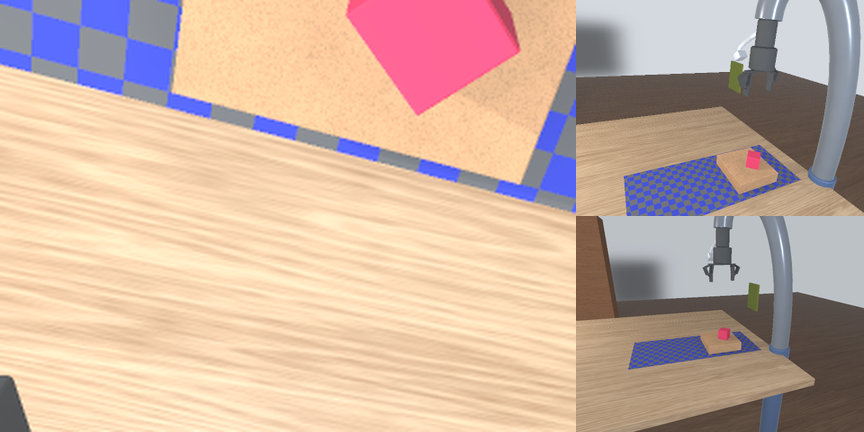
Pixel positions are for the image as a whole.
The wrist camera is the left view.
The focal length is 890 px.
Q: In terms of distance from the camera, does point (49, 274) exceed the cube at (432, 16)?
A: yep
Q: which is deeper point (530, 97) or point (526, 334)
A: point (526, 334)
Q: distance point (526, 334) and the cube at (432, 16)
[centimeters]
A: 21.7
